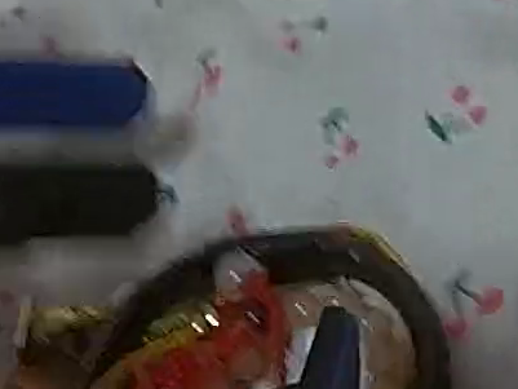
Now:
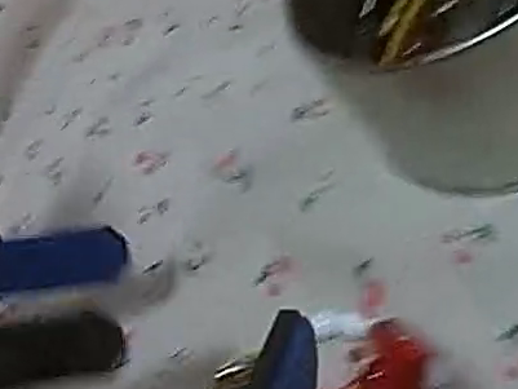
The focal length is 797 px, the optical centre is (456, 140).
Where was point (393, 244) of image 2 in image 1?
[234, 36]
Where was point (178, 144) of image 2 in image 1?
out of view
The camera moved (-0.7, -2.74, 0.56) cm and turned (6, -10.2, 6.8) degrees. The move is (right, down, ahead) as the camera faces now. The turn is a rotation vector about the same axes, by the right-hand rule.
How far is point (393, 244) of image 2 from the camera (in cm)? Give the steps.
Match in image 1: (234, 36)
Lens distortion: too large to triangulate
Depth ≈ 20.8 cm
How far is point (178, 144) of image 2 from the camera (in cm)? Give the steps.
Match in image 1: out of view, so can't triangulate
Depth ≈ 30.4 cm
